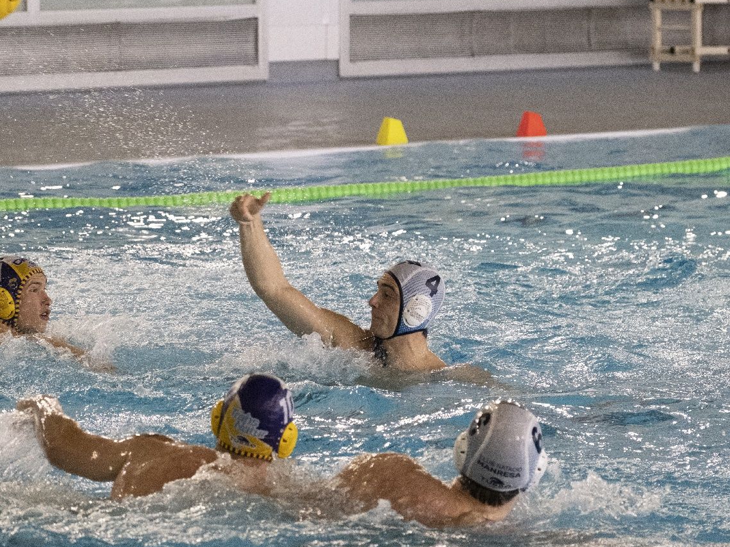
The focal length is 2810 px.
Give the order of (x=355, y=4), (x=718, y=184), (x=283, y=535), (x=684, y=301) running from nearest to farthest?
(x=283, y=535) < (x=684, y=301) < (x=718, y=184) < (x=355, y=4)

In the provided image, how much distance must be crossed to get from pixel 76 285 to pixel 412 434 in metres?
4.21

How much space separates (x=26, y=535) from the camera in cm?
695

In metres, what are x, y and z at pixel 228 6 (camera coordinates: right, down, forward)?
(-1.32, -2.58, 27.21)

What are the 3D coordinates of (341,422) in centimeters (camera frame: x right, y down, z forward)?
(-8, 49, 928)

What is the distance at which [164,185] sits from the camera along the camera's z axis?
17.6 m

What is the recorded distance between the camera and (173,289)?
12.9 metres

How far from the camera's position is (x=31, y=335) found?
10198 millimetres

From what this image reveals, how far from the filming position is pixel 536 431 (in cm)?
681

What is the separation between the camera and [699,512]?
306 inches

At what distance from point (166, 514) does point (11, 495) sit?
602 millimetres

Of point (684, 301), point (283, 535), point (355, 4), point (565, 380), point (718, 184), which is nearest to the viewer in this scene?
point (283, 535)

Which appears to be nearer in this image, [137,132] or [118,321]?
[118,321]

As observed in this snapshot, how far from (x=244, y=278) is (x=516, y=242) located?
2.08 m

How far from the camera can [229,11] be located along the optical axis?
27.2 meters

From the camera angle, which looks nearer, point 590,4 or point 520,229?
point 520,229

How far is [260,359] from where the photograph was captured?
1029 centimetres

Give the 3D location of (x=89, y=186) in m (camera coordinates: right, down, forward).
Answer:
(-1.71, -0.54, 17.41)

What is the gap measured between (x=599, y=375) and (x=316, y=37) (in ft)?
59.1

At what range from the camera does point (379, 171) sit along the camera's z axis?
60.5 feet

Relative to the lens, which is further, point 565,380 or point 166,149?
point 166,149

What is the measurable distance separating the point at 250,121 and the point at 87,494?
587 inches

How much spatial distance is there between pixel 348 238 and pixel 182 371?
4843 millimetres
